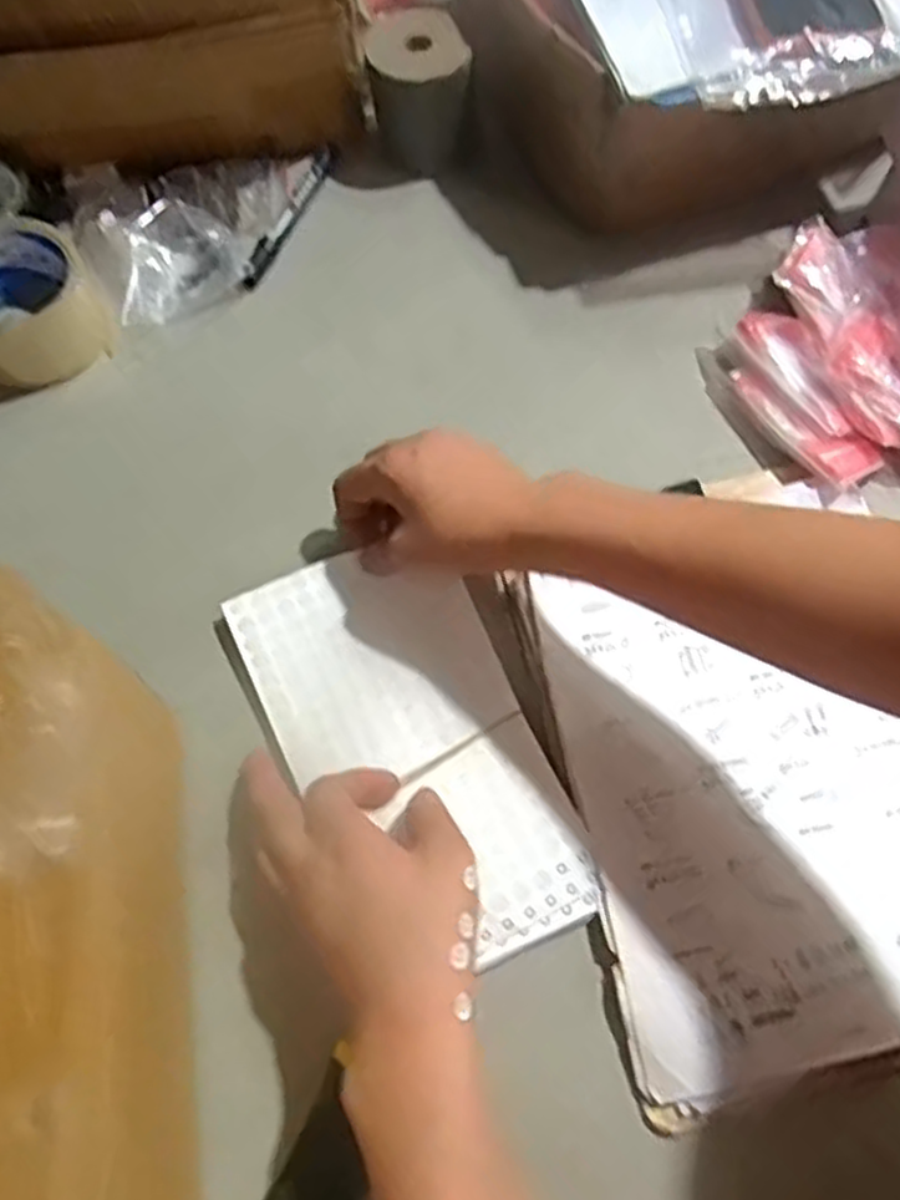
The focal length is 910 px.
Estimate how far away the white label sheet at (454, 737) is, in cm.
48.4
